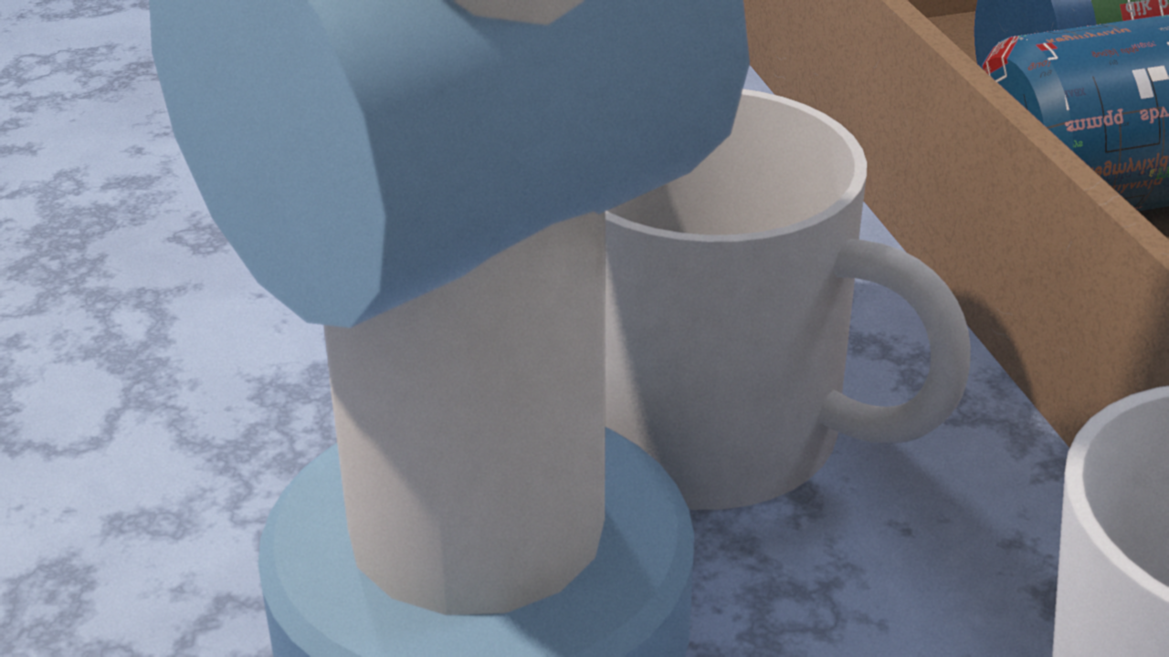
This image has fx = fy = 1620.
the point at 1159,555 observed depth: 34.2 centimeters
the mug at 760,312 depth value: 40.4 centimeters
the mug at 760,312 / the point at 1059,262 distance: 9.9 centimeters
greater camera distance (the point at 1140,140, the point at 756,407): the point at 1140,140
